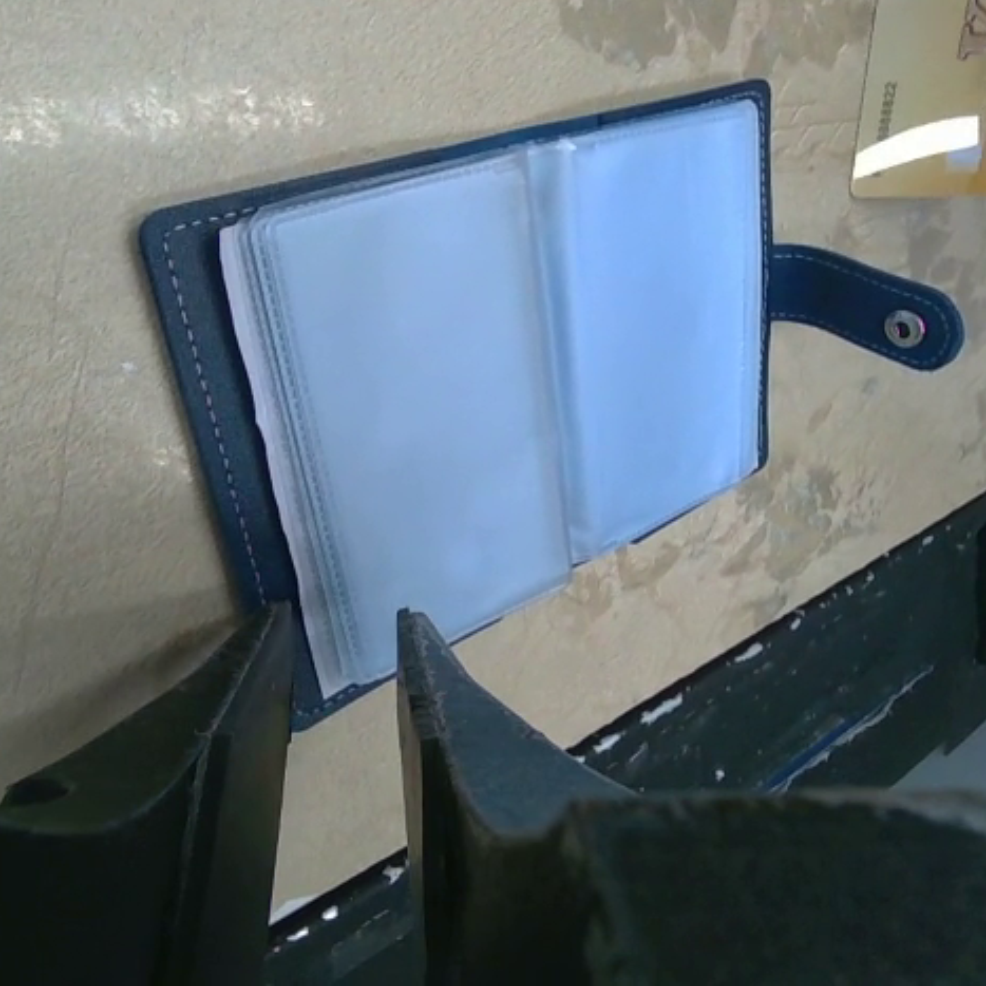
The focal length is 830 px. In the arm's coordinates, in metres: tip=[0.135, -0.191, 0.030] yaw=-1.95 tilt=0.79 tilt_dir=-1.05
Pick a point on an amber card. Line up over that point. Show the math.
Amber card: pixel (963, 104)
Spot straight below the gripper: (310, 600)
Error right in the image ≈ 0.202 m
Error up in the image ≈ 0.109 m
Image right, in the arm's axes = (cos(yaw), sin(yaw)) = (cos(-1.95), sin(-1.95)) = (-0.370, -0.929)
Image up, in the arm's axes = (-sin(yaw), cos(yaw)) = (0.929, -0.370)
Move = error right × image right + error up × image up = 0.202 × (-0.370, -0.929) + 0.109 × (0.929, -0.370) = (0.027, -0.228) m
Target = tip + move = (0.135, -0.191) + (0.027, -0.228) = (0.162, -0.419) m
Length of the move = √(0.027² + (-0.228)²) = 0.230 m
Lined up already (within 0.02 m)? 0.230 ≥ 0.02, so no
